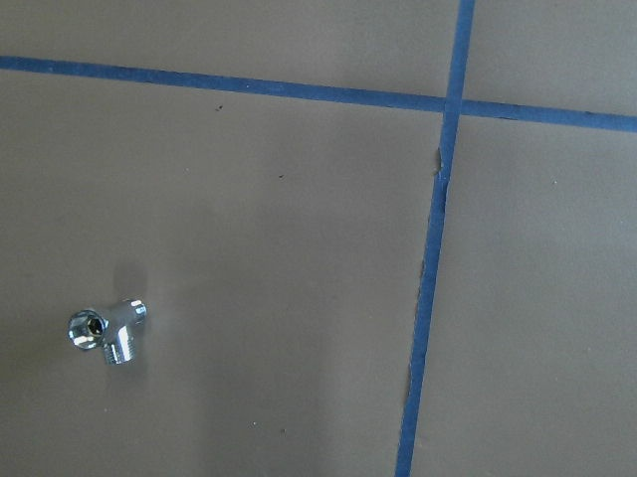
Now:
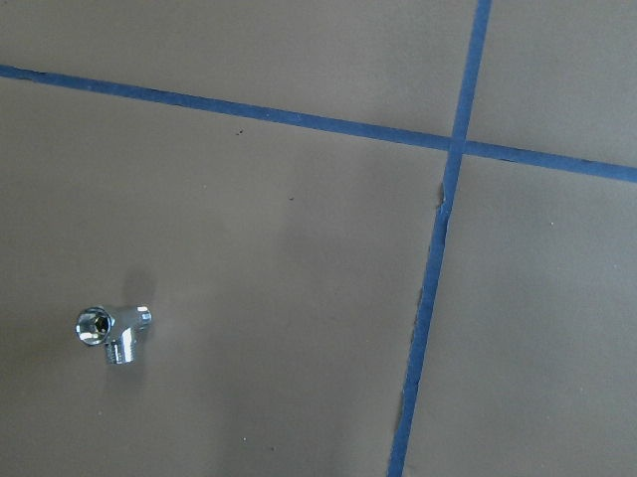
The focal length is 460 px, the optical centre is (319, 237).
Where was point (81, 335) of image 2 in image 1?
[75, 340]
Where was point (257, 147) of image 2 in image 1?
[239, 123]
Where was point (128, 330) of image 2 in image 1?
[124, 328]
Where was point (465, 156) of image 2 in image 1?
[462, 117]
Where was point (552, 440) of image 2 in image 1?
[562, 401]
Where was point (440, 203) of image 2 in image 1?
[438, 169]
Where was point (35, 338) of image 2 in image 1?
[29, 340]
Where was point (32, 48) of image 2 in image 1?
out of view
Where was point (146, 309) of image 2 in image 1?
[140, 302]
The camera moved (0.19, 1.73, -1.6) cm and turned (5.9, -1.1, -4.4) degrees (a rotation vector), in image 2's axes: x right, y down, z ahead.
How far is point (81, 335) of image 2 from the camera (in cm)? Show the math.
Same point in image 1: (75, 340)
Lens distortion: small
With the camera's turn undone = (75, 340) rotated by (-5.9, 1.1, 4.4) degrees = (71, 370)
Parallax in y = 370 - 335 = 35 px
Pixels from centre = 370 - 237 = 133 px
Depth = (focal length * move down - pixels from centre * move ahead) / parallax = (460 * 1.73 - 133 * (-1.6)) / 35 = (795.8 - (-212.8)) / 35 = 1008.6 / 35 = 28.8 cm
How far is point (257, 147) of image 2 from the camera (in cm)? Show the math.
Same point in image 1: (239, 123)
Lens distortion: small
With the camera's turn undone = (239, 123) rotated by (-5.9, 1.1, 4.4) degrees = (257, 167)
Parallax in y = 167 - 147 = 20 px
Pixels from centre = 167 - 237 = -70 px
Depth = (focal length * move down - pixels from centre * move ahead) / parallax = (460 * 1.73 - (-70) * (-1.6)) / 20 = (795.8 - 112) / 20 = 683.8 / 20 = 34.2 cm
